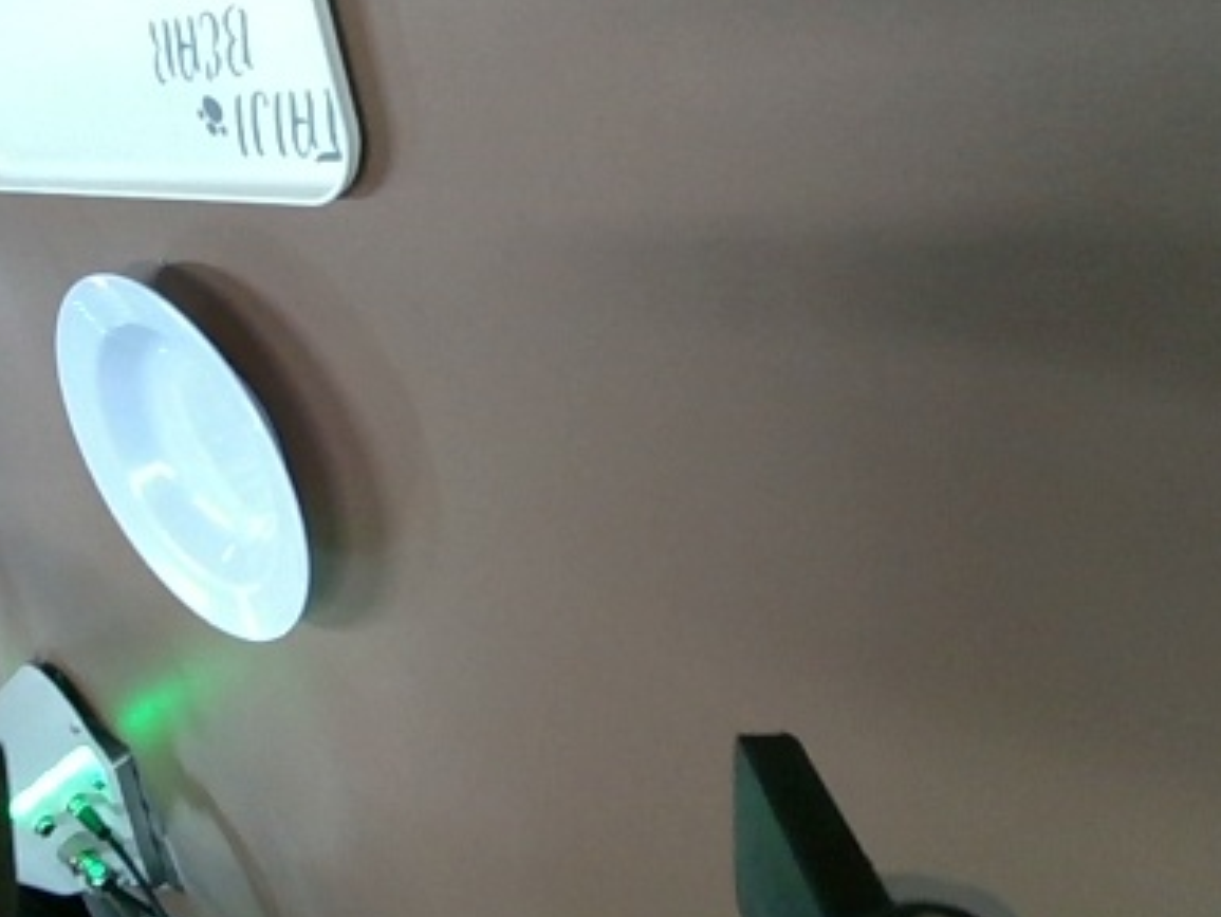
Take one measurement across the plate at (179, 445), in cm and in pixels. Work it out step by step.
True span ≈ 21.5 cm
Edge pixels: (94, 277), (275, 637)
Span in pixels = √((275 - 94)² + (637 - 277)²) = 403 px
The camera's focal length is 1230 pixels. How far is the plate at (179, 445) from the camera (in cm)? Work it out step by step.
Depth = focal length · true span / span in pixels = 1230 · 21.5 / 403 = 65.6 cm
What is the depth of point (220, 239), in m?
0.61
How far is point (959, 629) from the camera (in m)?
0.39
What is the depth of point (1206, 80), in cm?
28.1
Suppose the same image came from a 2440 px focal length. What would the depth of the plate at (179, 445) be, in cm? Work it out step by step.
Depth = focal length · true span / span in pixels = 2440 · 21.5 / 403 = 130.2 cm
